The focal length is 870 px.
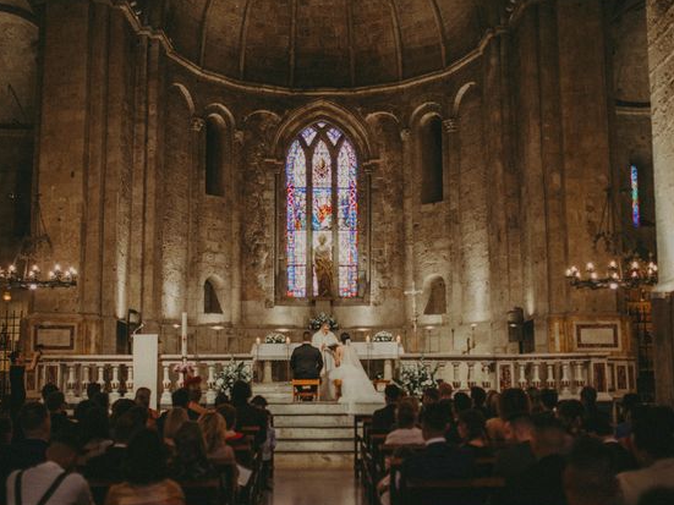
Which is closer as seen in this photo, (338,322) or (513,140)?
(513,140)

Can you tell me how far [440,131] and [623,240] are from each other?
31.6 feet

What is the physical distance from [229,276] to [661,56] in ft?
60.5

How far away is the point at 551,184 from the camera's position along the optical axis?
68.0 ft

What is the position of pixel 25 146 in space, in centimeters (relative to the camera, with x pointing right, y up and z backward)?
(-933, 318, -2587)

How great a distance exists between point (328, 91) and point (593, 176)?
11.9 metres

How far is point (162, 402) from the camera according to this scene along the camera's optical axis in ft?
55.1

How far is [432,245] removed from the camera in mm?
28115

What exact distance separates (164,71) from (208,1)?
3606mm

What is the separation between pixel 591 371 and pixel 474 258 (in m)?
9.10

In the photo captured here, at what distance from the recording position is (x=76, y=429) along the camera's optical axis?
653 centimetres

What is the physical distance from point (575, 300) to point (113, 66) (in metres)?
12.4

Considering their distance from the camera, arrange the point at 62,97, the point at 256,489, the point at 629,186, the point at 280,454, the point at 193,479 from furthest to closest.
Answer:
the point at 629,186 > the point at 62,97 > the point at 280,454 > the point at 256,489 > the point at 193,479

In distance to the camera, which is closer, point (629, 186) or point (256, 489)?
point (256, 489)

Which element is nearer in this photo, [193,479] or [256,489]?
[193,479]

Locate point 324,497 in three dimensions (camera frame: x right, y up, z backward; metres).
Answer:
(-0.15, -3.10, -10.96)

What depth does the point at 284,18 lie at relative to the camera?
2933cm

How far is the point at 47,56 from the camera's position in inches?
807

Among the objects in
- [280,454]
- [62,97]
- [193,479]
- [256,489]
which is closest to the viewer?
[193,479]

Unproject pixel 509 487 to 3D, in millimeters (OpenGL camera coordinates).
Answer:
(1050, -1430, -5286)

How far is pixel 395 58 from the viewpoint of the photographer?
29432 mm

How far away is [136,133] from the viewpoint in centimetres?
2360

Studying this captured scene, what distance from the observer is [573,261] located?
20.2 metres
